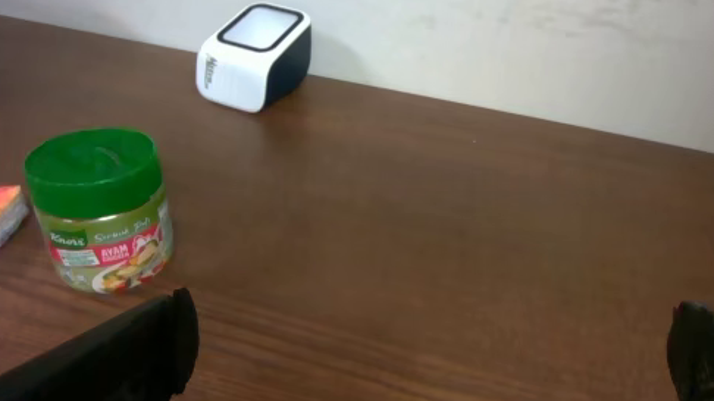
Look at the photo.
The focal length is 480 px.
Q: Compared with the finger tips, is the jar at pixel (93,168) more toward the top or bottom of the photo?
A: Top.
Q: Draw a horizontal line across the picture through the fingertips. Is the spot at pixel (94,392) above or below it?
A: Below.
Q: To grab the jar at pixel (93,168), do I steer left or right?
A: Left.
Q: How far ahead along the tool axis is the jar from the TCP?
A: 0.166 m.
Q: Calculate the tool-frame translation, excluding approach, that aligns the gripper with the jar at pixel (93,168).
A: Left: 0.186 m, down: 0.048 m.
